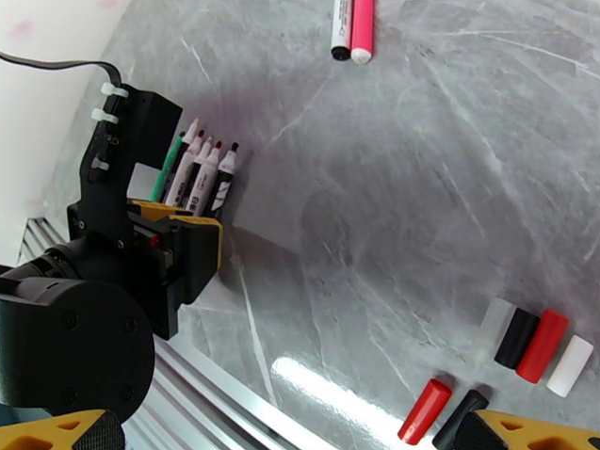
<question>Treated as a south-up map, would the pink pen at (362, 46) lie to the south of the white pen at (202, 187)? Answer in JSON.</question>
<answer>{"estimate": "yes"}</answer>
<question>Should the gripper head left in the camera's view if it wants to get sideways closer to the red cap at (437, 393)? Answer in JSON.</question>
<answer>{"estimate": "no"}</answer>
<question>Which edge of the image, left or right, is the gripper closer to than the pink pen at (362, 46) is? Answer in JSON.</question>
<answer>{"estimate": "left"}</answer>
<question>With x counting up from the image's left edge, would assigning the red cap at (437, 393)'s x to the white pen at (202, 187) by mistake give an x that is too small or too large? Answer in JSON.</question>
<answer>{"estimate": "too large"}</answer>
<question>Switching sharp focus from the white pen at (202, 187) to the red cap at (437, 393), should the focus distance move farther or nearer? Answer in JSON.</question>
<answer>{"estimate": "nearer"}</answer>
<question>Assuming identical actual sizes, which would cover more pixels: the white pen at (202, 187) or the red cap at (437, 393)? Answer in JSON.</question>
<answer>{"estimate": "the red cap"}</answer>
